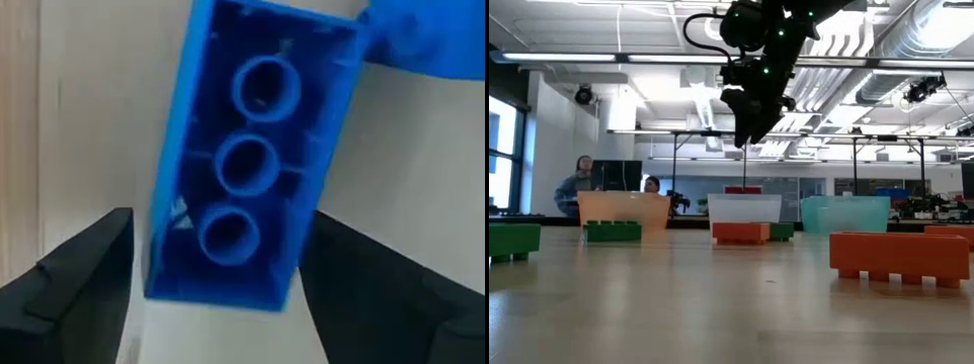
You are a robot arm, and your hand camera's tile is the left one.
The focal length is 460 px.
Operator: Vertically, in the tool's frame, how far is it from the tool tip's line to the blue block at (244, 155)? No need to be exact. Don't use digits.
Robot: up twenty-two millimetres
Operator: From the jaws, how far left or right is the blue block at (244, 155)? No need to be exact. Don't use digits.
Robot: right three millimetres
